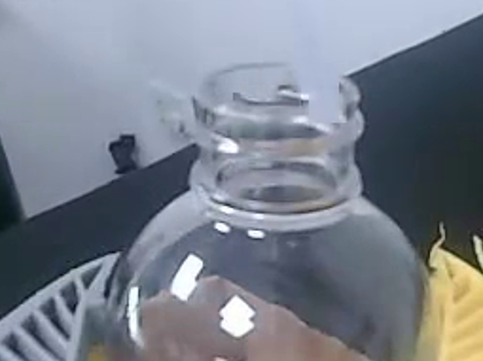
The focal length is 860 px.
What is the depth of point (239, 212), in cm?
11.0
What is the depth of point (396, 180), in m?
0.481
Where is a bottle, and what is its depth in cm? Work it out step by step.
Pixel: (269, 344)
Opposite edges: (107, 320), (423, 320)
Size in the image = 423 - 107 = 316 px
True size ≈ 4.1 cm
Distance from the camera = focal length × true size / size in the image = 860 × 4.1 / 316 = 11.2 cm
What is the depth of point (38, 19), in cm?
167.8
